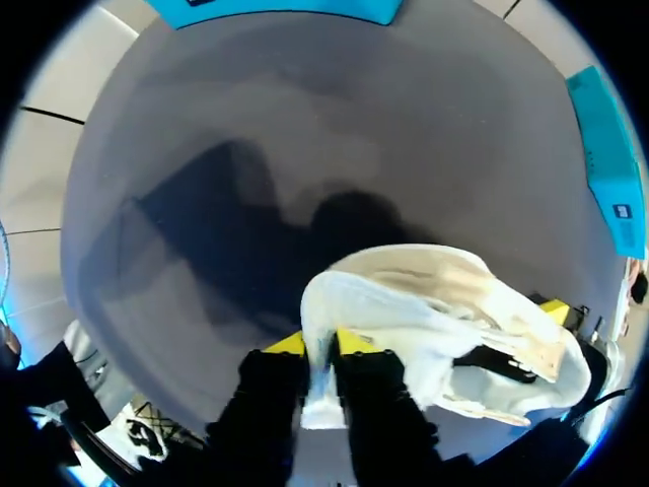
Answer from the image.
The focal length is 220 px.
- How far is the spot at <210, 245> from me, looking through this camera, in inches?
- 6.7 inches.
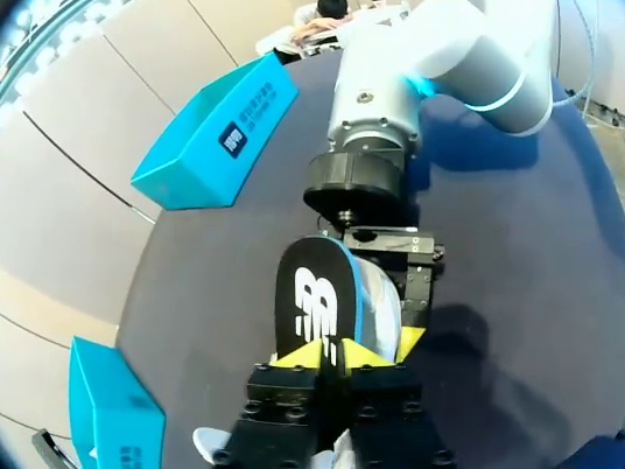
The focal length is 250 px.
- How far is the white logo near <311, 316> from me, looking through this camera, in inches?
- 5.7 inches.
